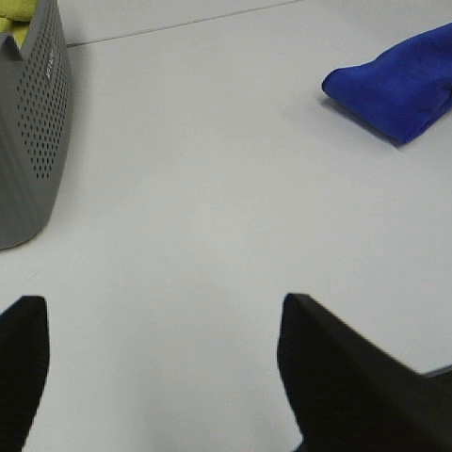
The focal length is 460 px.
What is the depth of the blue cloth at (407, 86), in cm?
50.2
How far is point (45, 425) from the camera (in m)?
0.348
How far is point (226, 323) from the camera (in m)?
0.391
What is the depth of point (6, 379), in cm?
9.1
